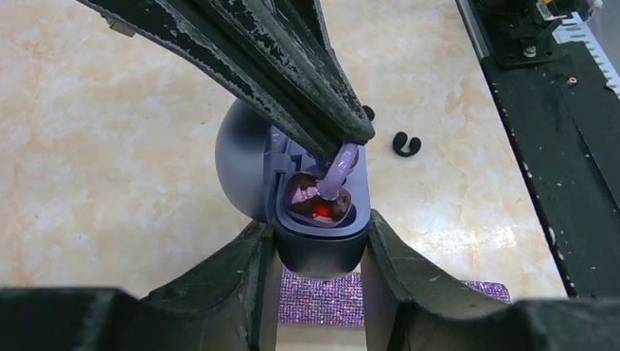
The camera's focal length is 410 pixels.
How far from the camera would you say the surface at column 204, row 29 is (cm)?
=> Roughly 8.6 centimetres.
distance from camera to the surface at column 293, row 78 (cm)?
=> Roughly 9.0 centimetres.
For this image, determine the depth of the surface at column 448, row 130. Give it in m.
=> Roughly 0.401 metres.
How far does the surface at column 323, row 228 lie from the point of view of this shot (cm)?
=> Roughly 11.0 centimetres.
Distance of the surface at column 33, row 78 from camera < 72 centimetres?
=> Yes.
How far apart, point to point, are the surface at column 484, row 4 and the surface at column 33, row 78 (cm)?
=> Roughly 54.0 centimetres.
